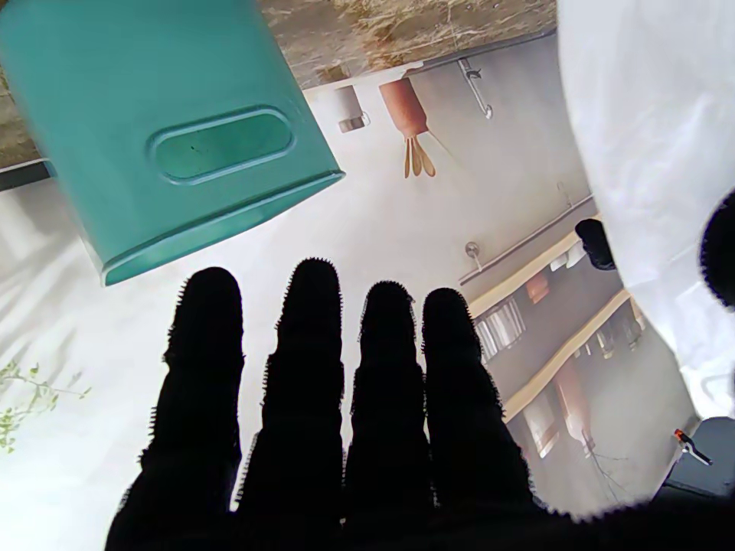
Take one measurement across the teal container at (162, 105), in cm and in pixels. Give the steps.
True size ≈ 14.8 cm
Edges: (45, 156), (275, 43)
Apparent size = sqrt((275 - 45)^2 + (156 - 43)^2) = 256 px
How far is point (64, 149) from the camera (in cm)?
21.4
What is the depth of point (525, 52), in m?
0.878
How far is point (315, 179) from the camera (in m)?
0.259
